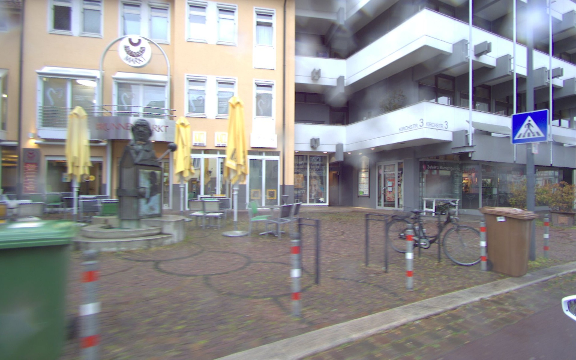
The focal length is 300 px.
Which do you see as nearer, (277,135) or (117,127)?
(117,127)

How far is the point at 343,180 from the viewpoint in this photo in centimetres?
1926

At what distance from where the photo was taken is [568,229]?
9624 mm

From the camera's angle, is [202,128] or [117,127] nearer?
[117,127]

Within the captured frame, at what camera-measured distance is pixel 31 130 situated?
43.6ft

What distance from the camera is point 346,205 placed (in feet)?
55.3

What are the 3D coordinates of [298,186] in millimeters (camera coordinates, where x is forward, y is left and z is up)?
(17691, -477, -245)

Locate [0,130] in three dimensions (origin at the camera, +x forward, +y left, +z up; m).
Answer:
(13.55, 13.30, 2.29)

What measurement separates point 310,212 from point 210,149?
233 inches

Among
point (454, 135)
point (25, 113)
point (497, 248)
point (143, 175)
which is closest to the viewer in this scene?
point (497, 248)

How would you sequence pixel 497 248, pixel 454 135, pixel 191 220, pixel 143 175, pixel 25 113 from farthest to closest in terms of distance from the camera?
pixel 25 113 → pixel 454 135 → pixel 191 220 → pixel 143 175 → pixel 497 248

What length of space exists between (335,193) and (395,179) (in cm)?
654

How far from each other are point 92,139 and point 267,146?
26.8 ft

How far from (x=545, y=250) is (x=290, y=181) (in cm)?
1026

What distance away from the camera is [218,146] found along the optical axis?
47.2 ft

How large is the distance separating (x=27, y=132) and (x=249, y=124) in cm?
988

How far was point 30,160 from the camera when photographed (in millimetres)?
13216

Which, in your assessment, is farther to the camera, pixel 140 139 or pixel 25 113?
pixel 25 113

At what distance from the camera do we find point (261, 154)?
1494 cm

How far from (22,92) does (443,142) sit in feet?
61.3

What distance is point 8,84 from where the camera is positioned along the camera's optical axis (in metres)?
13.8

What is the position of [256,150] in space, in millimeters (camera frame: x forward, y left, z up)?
(15203, 1743, 1553)

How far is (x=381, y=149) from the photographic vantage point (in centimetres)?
1568
